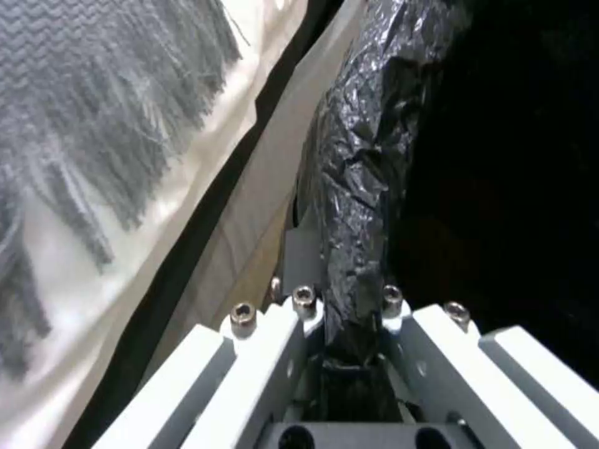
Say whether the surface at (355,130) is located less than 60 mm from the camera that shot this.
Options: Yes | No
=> No
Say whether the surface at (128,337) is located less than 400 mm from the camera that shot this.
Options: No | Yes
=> Yes
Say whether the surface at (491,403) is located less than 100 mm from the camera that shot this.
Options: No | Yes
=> Yes
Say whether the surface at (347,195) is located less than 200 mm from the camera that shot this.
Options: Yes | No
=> Yes
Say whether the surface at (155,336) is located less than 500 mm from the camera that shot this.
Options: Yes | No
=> Yes
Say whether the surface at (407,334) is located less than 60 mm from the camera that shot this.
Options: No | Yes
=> No
